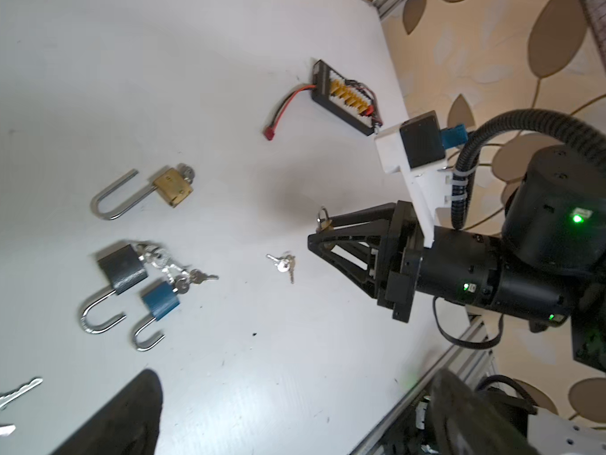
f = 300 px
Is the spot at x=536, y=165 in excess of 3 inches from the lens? Yes.
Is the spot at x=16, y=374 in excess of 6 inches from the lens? Yes.
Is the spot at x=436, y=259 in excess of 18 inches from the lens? No.
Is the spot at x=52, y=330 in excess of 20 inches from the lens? No.
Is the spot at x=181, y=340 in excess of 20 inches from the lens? No.
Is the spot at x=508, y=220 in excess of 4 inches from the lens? Yes.
